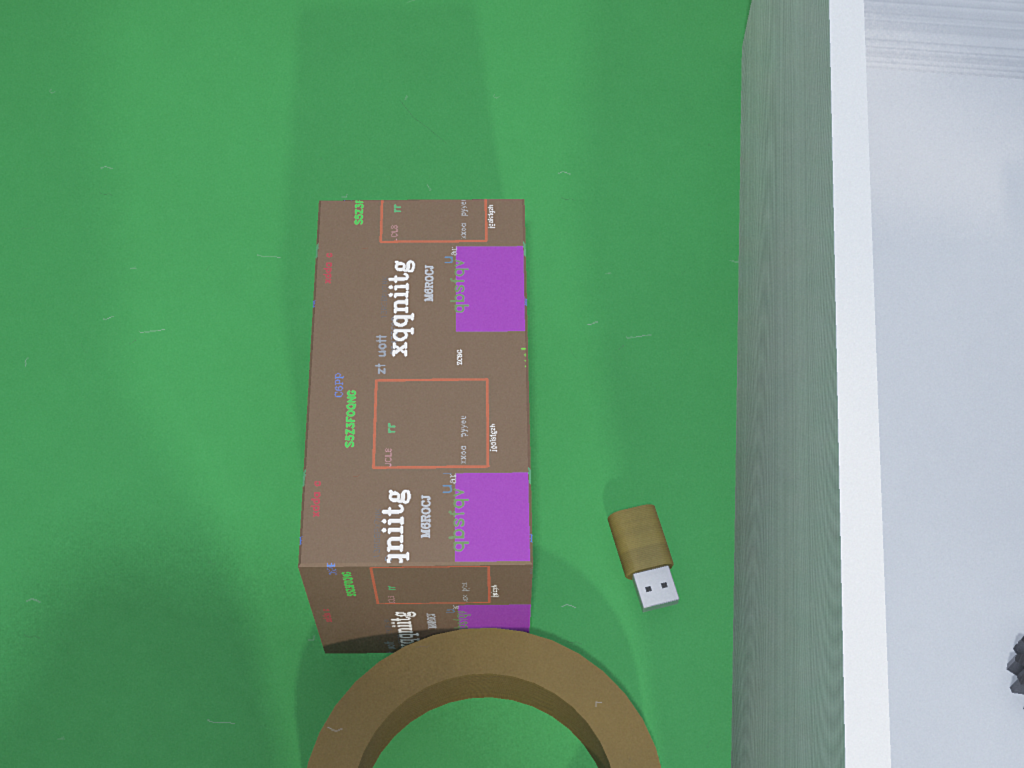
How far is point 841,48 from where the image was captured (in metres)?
0.38

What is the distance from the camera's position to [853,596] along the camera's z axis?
30.9 centimetres

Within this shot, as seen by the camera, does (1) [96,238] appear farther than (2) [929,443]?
Yes

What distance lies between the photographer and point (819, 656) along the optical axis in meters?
0.33

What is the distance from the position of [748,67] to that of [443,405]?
21.2cm

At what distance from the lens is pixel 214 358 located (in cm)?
53.0

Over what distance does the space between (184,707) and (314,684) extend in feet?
0.13

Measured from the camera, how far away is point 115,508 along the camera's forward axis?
502 mm

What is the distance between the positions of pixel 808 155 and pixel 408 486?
0.466ft

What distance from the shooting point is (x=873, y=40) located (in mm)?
577

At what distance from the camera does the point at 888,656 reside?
1.564ft

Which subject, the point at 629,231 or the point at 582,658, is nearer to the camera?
the point at 582,658

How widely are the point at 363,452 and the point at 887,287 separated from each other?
0.711ft

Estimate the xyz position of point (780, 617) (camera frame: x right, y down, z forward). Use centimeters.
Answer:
(6.9, 6.0, 38.8)

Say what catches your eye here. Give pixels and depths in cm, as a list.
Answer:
- box (417, 423): 43.4 cm

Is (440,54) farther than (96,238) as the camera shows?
Yes

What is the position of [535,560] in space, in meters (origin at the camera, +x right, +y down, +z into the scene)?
(0.008, 0.058, 0.495)

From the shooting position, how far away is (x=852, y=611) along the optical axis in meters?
0.31
